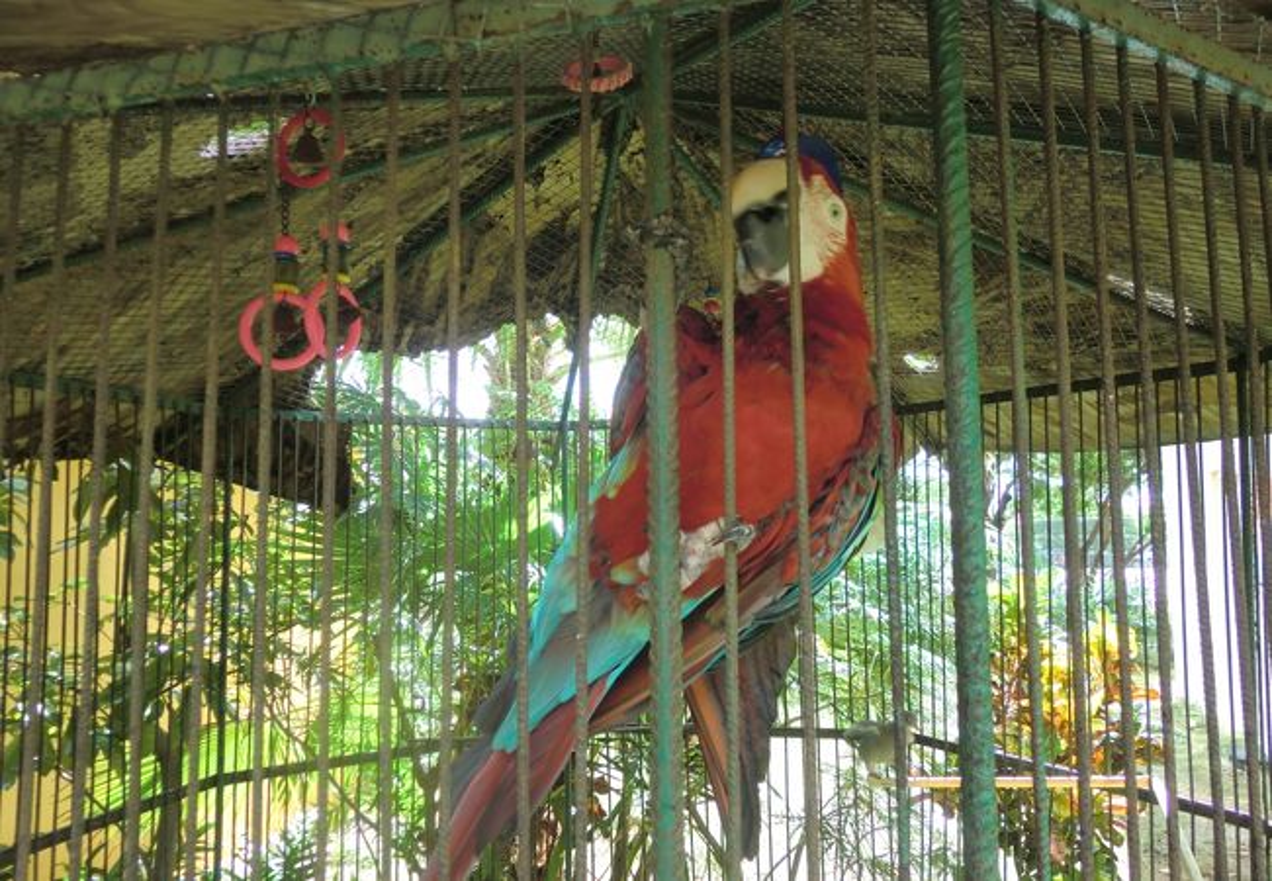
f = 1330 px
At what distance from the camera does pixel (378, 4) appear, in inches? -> 35.8 in, roughly.
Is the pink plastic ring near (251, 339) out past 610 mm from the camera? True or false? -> true
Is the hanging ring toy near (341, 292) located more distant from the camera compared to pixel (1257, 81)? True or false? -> true
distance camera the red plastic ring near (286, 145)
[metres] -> Estimated at 1.228 m.
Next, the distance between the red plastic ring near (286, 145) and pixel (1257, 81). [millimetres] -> Estimated: 817 mm.
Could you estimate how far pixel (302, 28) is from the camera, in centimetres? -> Around 92.3 cm.
